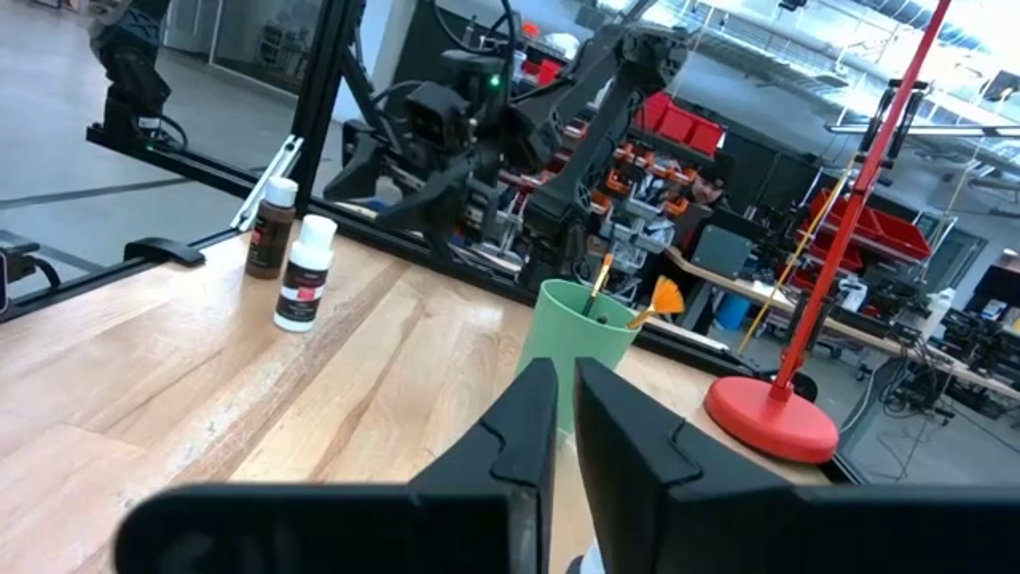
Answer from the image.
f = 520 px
Scrolling through this picture from its upper end, which of the brown bottle near (274, 217) or the green cup do you come across first?
a. the brown bottle
b. the green cup
a
If the red lamp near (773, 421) is pushed straight away from the green cup, which way does the red lamp slide in the image, right or left?
a. left
b. right
b
If the image were flipped vertically, which would be further left, the brown bottle near (274, 217) or the green cup?
a. the green cup
b. the brown bottle
b
With only rightward moves allowed in the camera's view, which of the brown bottle near (274, 217) or the red lamp should be moved to close the gap between them?
a. the red lamp
b. the brown bottle
b
Which half of a mirrored copy of this photo contains the white-capped bottle near (309, 262), right or left?
a. right
b. left
a
Is the strip of image to the left of the white-capped bottle near (309, 262) wider than the strip to its right?
a. yes
b. no
b
